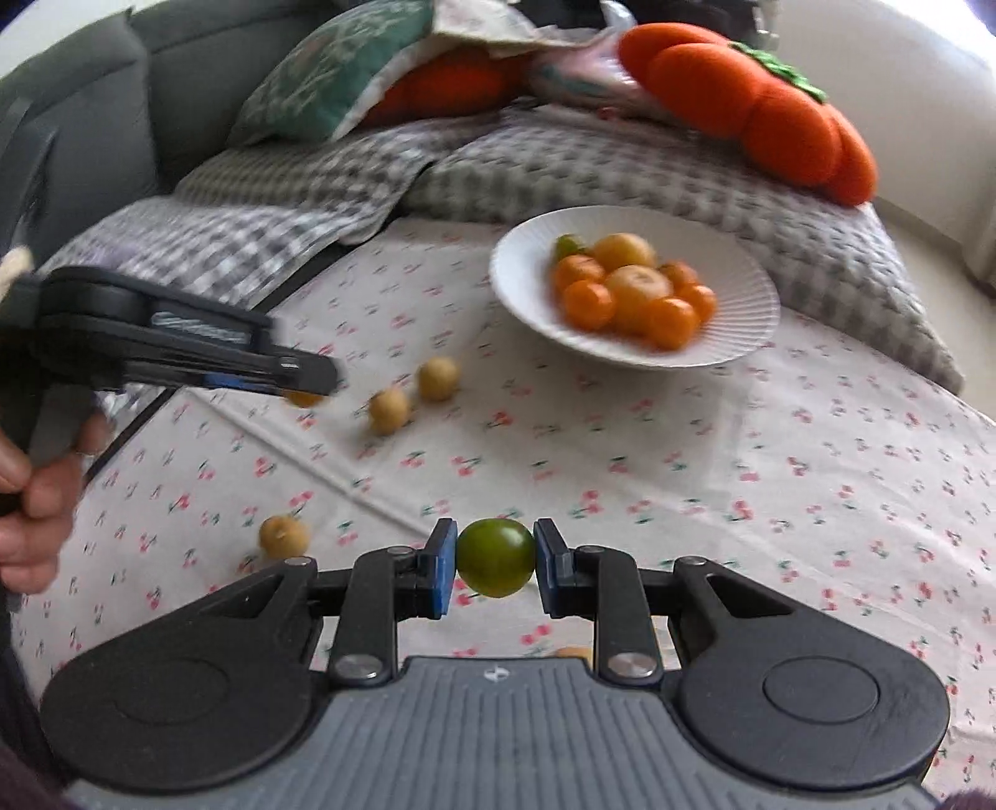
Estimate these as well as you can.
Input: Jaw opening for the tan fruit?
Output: 0.026 m
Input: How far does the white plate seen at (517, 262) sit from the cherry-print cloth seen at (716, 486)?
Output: 0.212 m
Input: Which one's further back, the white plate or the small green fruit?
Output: the white plate
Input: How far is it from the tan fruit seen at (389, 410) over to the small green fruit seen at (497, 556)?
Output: 0.159 m
